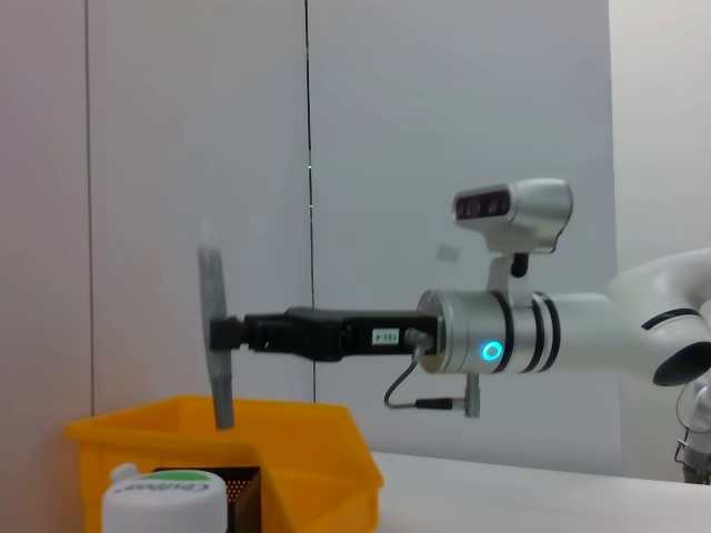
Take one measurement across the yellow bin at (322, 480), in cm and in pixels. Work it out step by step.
Physical size: about 23.6 cm
Edges: (80, 464), (374, 464)
Size in the image = 374 - 80 = 294 px
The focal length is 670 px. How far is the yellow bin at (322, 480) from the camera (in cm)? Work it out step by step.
Distance from the camera = focal length * physical size / size in the image = 670 * 23.6 / 294 = 53.8 cm
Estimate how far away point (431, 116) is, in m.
0.889
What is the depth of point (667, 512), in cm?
65.6
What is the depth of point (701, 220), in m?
2.250
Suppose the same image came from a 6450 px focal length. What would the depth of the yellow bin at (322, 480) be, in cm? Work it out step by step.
Distance from the camera = focal length * physical size / size in the image = 6450 * 23.6 / 294 = 517.8 cm
